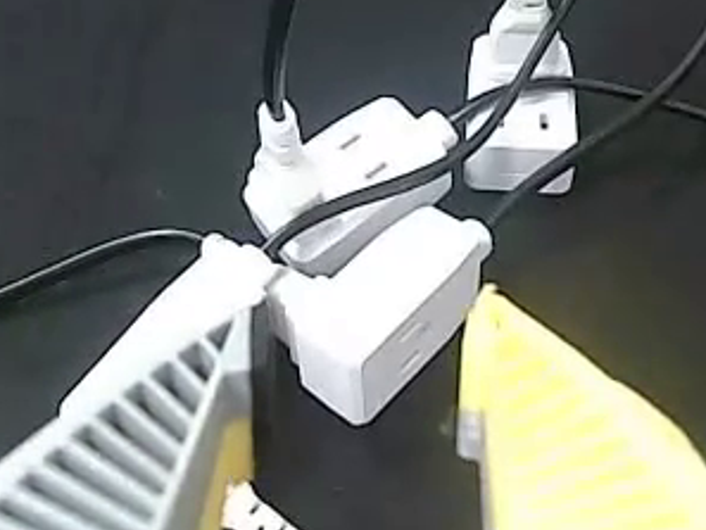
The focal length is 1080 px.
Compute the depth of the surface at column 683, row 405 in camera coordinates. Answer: Approximately 10.3 inches
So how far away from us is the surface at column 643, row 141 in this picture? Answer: Approximately 12.1 inches
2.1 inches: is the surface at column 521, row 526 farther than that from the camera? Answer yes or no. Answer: Yes
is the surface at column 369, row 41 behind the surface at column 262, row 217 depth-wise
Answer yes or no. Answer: Yes
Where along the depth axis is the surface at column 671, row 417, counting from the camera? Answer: Approximately 10.2 inches
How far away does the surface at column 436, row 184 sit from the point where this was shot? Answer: Approximately 10.7 inches
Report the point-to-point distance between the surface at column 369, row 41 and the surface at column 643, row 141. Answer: Approximately 3.4 inches
